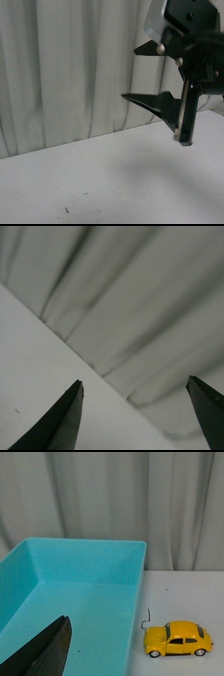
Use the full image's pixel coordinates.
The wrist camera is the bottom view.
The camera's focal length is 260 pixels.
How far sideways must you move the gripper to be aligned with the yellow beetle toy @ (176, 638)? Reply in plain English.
Around 3.2 cm right.
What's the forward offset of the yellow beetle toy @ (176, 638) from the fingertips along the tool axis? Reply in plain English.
Around 20.2 cm forward.
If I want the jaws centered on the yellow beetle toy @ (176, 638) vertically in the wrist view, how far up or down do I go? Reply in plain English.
Go 22.1 cm down.
